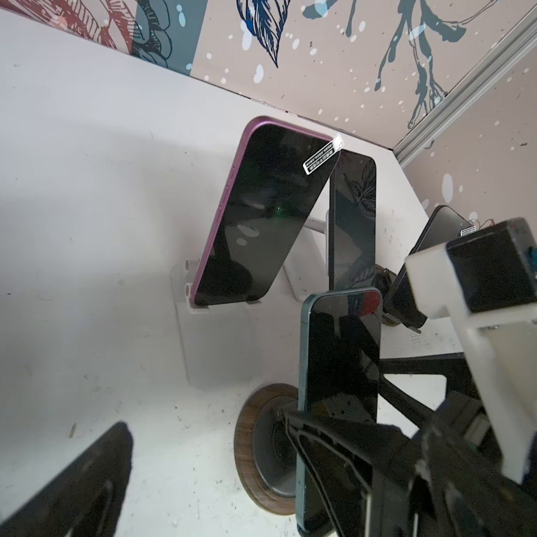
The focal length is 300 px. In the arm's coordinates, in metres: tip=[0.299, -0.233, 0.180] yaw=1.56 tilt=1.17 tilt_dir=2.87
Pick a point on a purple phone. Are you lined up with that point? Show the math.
Purple phone: pixel (270, 196)
Where the gripper would land, going straight down: (148, 472)
Offset right in the image ≈ 0.015 m
Offset up in the image ≈ 0.135 m
Image right, in the arm's axes = (cos(yaw), sin(yaw)) = (cos(1.56), sin(1.56)) = (0.011, 1.000)
Image up, in the arm's axes = (-sin(yaw), cos(yaw)) = (-1.000, 0.011)
Move = offset right × image right + offset up × image up = 0.015 × (0.011, 1.000) + 0.135 × (-1.000, 0.011) = (-0.135, 0.016) m
Goal = tip + move = (0.299, -0.233) + (-0.135, 0.016) = (0.164, -0.217) m
Distance to move = √((-0.135)² + 0.016²) = 0.136 m
Lined up (within 0.02 m)? 0.136 ≥ 0.02, so no
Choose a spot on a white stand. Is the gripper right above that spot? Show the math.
White stand: pixel (216, 334)
Where the gripper would land, going straight down: (148, 472)
Offset right in the image ≈ 0.036 m
Offset up in the image ≈ 0.100 m
Image right, in the arm's axes = (cos(yaw), sin(yaw)) = (cos(1.56), sin(1.56)) = (0.011, 1.000)
Image up, in the arm's axes = (-sin(yaw), cos(yaw)) = (-1.000, 0.011)
Move = offset right × image right + offset up × image up = 0.036 × (0.011, 1.000) + 0.100 × (-1.000, 0.011) = (-0.100, 0.037) m
Goal = tip + move = (0.299, -0.233) + (-0.100, 0.037) = (0.199, -0.196) m
Distance to move = √((-0.100)² + 0.037²) = 0.107 m
Lined up (within 0.02 m)? 0.107 ≥ 0.02, so no
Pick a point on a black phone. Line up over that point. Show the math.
Black phone: pixel (446, 226)
Where the gripper would land, going straight down: (148, 472)
Offset right in the image ≈ 0.279 m
Offset up in the image ≈ 0.242 m
Image right, in the arm's axes = (cos(yaw), sin(yaw)) = (cos(1.56), sin(1.56)) = (0.011, 1.000)
Image up, in the arm's axes = (-sin(yaw), cos(yaw)) = (-1.000, 0.011)
Move = offset right × image right + offset up × image up = 0.279 × (0.011, 1.000) + 0.242 × (-1.000, 0.011) = (-0.239, 0.282) m
Goal = tip + move = (0.299, -0.233) + (-0.239, 0.282) = (0.060, 0.049) m
Distance to move = √((-0.239)² + 0.282²) = 0.370 m
Lined up to begin with (within 0.02 m)? 0.370 ≥ 0.02, so no
